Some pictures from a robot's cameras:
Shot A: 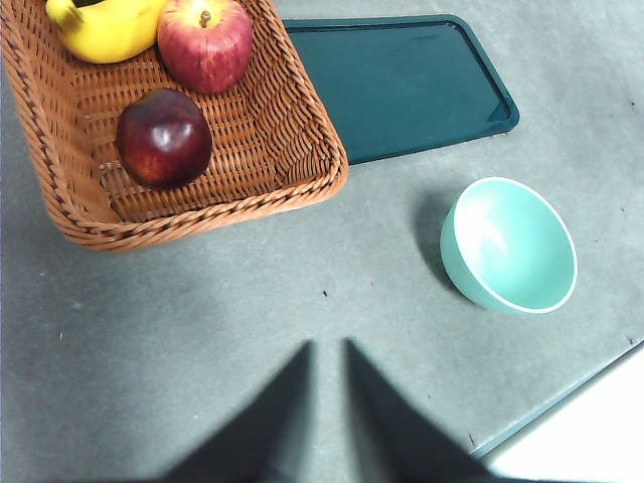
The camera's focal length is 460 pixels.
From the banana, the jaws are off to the right as seen in the photo.
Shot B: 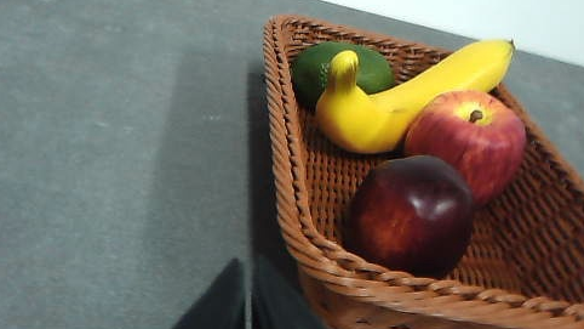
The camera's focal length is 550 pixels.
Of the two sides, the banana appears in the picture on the right.
